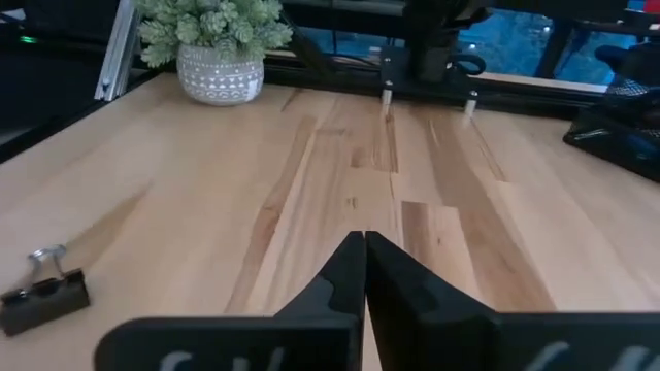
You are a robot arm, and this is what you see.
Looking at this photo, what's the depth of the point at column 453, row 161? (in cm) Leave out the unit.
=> 31.8
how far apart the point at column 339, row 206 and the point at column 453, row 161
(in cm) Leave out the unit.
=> 13.4
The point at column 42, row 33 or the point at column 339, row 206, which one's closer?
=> point at column 339, row 206
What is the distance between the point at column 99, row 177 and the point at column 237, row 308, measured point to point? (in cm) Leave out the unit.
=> 16.6
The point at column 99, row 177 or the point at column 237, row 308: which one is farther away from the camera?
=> point at column 99, row 177
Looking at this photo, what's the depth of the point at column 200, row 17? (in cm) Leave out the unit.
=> 30.4
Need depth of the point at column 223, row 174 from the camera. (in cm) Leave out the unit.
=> 27.0
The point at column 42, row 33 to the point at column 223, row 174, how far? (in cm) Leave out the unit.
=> 43.0
